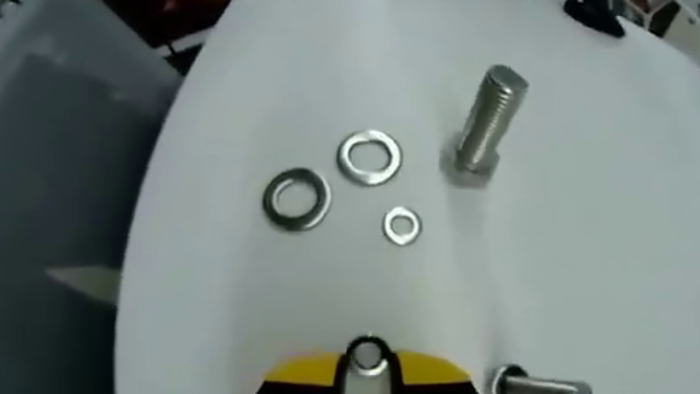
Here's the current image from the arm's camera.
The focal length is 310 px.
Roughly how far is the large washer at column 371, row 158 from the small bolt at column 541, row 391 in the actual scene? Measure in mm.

140 mm

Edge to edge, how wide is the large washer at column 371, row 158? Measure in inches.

1.4 in

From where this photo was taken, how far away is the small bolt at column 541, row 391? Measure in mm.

84 mm

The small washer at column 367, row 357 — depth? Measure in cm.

12.6 cm

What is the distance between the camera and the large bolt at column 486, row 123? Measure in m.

0.122 m

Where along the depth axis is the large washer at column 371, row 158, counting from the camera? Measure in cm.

16.8 cm

